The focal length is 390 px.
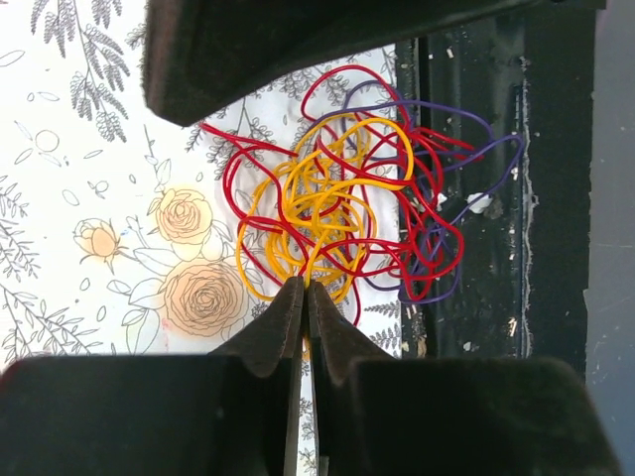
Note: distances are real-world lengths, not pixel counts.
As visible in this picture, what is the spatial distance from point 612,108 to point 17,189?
0.342 m

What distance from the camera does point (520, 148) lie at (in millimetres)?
235

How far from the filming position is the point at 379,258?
0.217 meters

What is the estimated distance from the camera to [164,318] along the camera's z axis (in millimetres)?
188

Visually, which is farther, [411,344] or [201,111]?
[411,344]

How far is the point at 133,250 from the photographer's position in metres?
0.181

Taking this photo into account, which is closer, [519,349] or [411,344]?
[411,344]

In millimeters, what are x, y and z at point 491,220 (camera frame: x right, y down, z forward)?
(112, -13, 238)

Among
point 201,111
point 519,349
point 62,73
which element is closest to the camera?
point 201,111

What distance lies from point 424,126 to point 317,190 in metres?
0.074

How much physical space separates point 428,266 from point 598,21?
7.43 inches

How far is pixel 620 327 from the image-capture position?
0.912 ft

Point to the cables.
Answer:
[347,212]

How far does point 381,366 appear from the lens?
3.3cm

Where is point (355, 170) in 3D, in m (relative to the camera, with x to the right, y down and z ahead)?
(0.024, -0.037, 0.200)

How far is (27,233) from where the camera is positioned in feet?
0.551

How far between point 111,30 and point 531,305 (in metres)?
0.281

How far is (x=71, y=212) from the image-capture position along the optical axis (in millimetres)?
172
